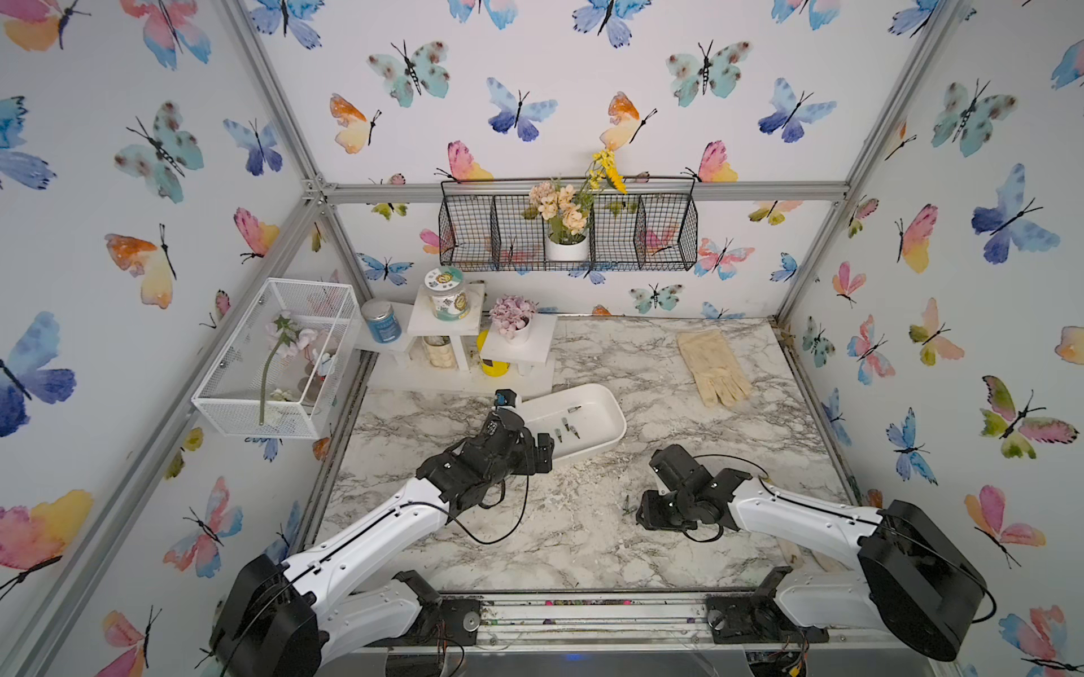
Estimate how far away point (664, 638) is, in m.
0.745
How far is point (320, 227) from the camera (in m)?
0.994
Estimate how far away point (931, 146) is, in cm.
76.1
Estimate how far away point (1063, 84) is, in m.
0.559
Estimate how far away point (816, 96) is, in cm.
83.0
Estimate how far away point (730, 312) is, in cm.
123.7
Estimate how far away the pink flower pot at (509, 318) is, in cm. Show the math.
Actual span: about 8.9 cm
Edges: (489, 312), (529, 323)
Span in the image = sqrt((529 - 489)^2 + (323 - 312)^2) = 41 px
Focal length: about 430 px
Distance = focal length * actual span / span in the image = 430 * 8.9 / 41 = 93.3 cm
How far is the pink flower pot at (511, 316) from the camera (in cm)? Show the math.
Actual span: about 9.3 cm
Edges: (505, 338), (517, 295)
Span in the image = sqrt((517 - 505)^2 + (338 - 295)^2) = 45 px
Distance = focal length * actual span / span in the image = 430 * 9.3 / 45 = 88.9 cm
